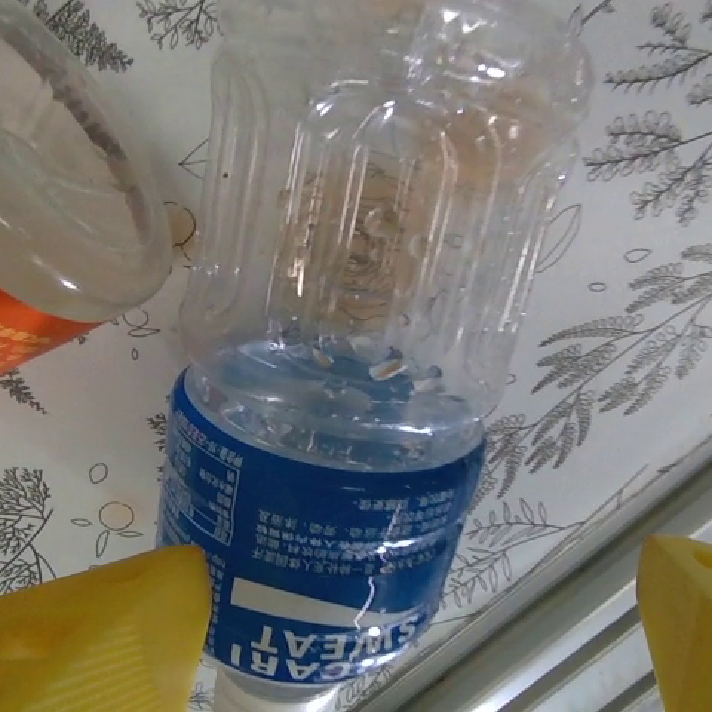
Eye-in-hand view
**Question:** Say right or left: where are the gripper jaws relative to the colourful label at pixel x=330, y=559 in the photo? Return JSON.
**Answer:** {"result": "right"}

**Question:** vertically in the picture, does the colourful label go down or up to reach the blue-labelled bottle? Return JSON.
**Answer:** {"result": "up"}

